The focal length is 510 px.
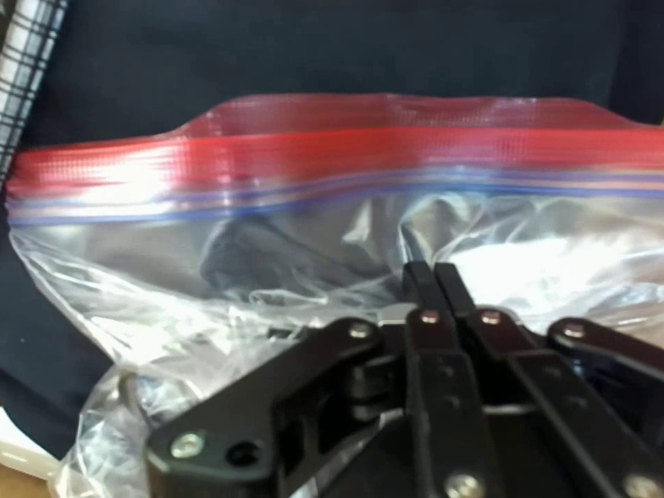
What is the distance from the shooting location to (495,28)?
16.8 cm

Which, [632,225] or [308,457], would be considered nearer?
[308,457]

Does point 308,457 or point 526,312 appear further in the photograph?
point 526,312

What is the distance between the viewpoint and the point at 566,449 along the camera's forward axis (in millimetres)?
82

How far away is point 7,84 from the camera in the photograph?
138 mm

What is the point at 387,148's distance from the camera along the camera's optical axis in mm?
166

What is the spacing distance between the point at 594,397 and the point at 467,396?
0.90 inches

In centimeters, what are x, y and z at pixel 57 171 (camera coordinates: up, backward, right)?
(2.3, -15.3, -8.2)

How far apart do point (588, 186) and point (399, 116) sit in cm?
6.8

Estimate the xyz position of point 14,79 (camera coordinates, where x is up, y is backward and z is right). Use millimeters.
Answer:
(46, -138, -85)

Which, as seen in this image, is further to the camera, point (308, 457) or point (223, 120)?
point (223, 120)

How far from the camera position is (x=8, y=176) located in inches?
6.07

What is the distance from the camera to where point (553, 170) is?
0.548ft

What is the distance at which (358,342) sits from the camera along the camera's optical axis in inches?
4.60

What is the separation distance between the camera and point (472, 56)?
0.169 m

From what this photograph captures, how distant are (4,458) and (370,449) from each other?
16.4 cm

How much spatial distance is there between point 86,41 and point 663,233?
0.190 metres
